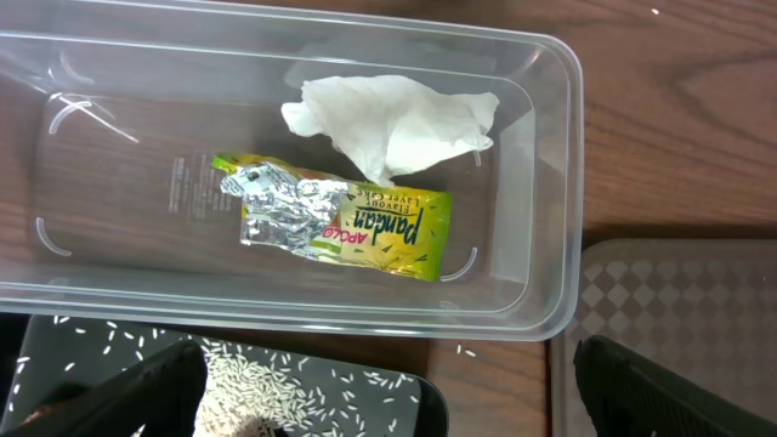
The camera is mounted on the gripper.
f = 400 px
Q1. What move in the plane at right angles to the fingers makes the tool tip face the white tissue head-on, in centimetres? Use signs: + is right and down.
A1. 0.5, -2.5

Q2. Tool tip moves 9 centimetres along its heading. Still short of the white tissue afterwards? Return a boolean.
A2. True

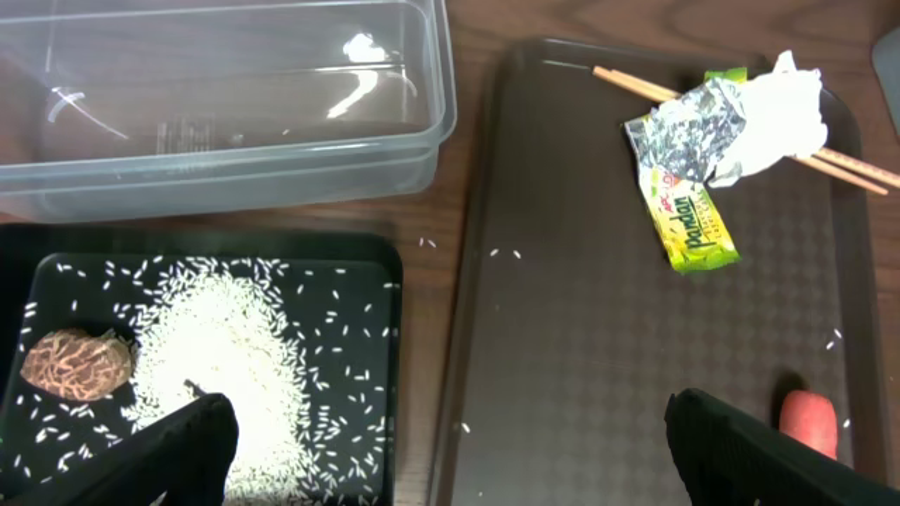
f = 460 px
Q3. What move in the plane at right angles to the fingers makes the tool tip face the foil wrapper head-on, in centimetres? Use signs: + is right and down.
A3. 16.7, -0.4

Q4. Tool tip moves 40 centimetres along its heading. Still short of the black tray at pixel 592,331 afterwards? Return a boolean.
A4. False

